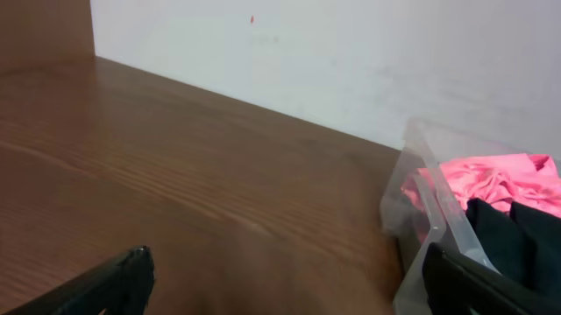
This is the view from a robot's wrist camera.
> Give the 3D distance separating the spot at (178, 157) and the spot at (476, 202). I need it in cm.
36.6 cm.
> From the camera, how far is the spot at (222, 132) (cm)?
49.8 cm.
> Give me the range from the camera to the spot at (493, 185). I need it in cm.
30.2 cm.
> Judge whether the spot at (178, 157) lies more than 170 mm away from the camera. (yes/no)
Yes.
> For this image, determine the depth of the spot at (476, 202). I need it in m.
0.275 m.
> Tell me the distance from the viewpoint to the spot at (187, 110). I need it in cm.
53.3 cm.
